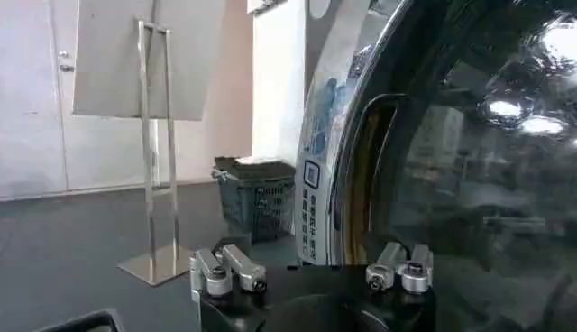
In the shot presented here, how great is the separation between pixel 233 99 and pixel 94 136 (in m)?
1.31

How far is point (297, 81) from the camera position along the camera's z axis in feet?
5.12

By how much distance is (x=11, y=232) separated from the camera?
1674 millimetres

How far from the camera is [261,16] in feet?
5.76

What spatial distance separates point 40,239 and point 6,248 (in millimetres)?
136

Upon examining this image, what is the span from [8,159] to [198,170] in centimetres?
146.3

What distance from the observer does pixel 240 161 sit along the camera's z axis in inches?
63.10

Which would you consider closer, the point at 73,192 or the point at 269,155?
the point at 269,155

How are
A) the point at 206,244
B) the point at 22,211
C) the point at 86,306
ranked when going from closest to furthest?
the point at 86,306 < the point at 206,244 < the point at 22,211

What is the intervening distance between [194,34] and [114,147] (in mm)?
1865

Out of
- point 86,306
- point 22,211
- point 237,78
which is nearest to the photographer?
point 86,306

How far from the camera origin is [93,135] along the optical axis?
2.56 meters

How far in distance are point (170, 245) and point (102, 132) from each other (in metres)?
1.73

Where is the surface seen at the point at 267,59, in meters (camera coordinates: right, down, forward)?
(-0.141, -0.657, 1.752)

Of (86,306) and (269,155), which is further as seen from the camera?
(269,155)

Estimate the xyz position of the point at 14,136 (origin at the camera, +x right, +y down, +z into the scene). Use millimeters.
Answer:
(-2169, -263, 2281)

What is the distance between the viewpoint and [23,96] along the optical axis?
7.472ft

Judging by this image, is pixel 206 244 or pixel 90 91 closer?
pixel 90 91

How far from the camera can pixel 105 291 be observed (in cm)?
109.4

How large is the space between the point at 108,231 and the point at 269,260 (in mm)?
1003

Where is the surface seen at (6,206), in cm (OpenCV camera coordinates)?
(-212.6, 26.8, 217.3)

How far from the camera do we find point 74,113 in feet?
3.47

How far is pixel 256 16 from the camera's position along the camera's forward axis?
1.80 m
